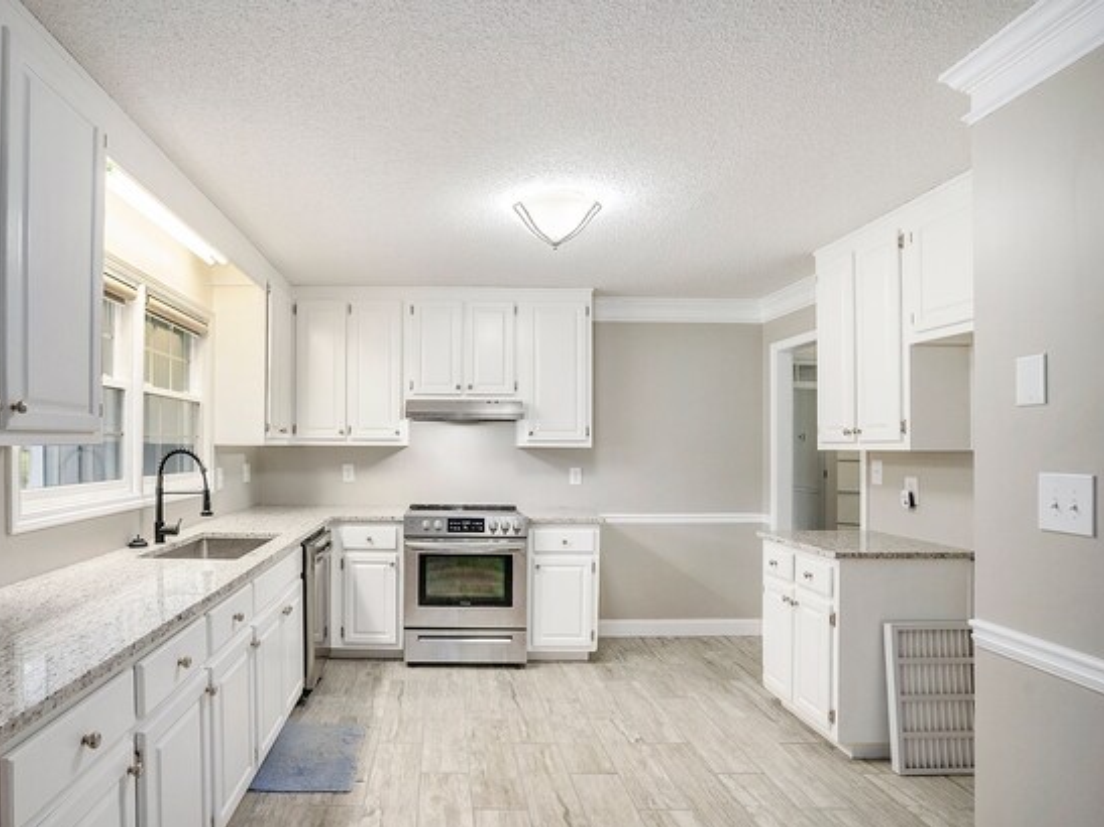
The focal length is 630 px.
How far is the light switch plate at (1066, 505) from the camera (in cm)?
150.5
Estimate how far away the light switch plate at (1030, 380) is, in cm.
160.0
